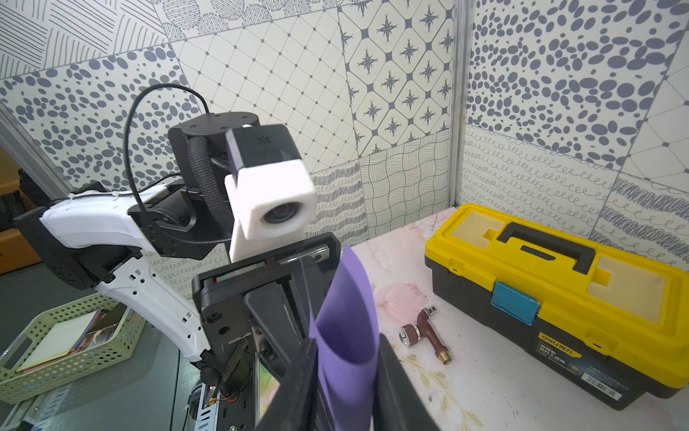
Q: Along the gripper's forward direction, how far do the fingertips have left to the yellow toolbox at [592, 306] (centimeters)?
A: Roughly 19.0 cm ahead of the tips.
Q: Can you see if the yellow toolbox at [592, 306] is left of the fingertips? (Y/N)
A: N
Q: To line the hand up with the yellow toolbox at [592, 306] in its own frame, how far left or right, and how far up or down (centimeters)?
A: Go 35.6 cm to the right and 17.9 cm down.
